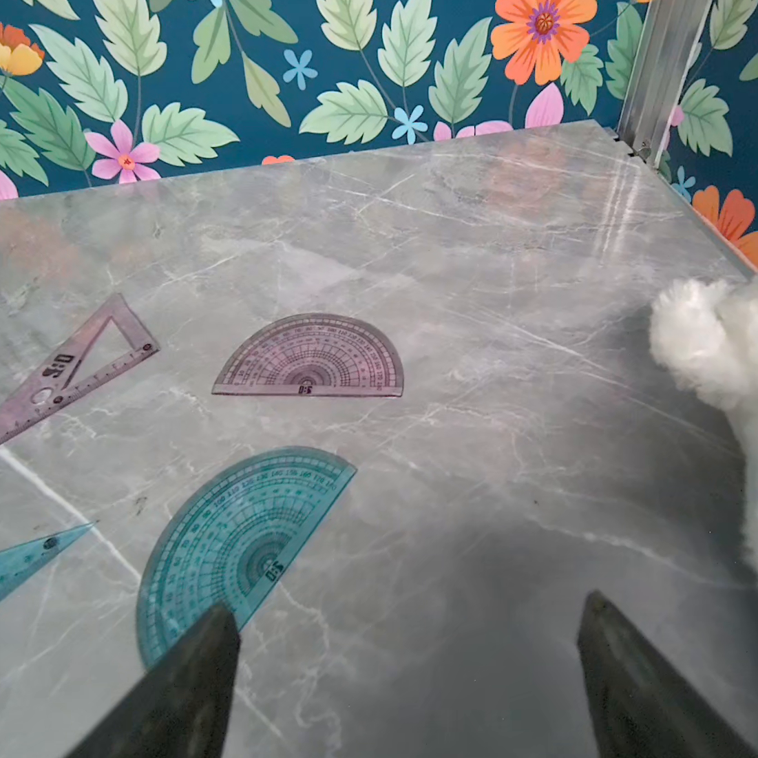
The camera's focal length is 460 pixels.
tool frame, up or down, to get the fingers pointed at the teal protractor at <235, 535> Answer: down
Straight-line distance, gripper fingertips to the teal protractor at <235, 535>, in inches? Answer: 4.8 in
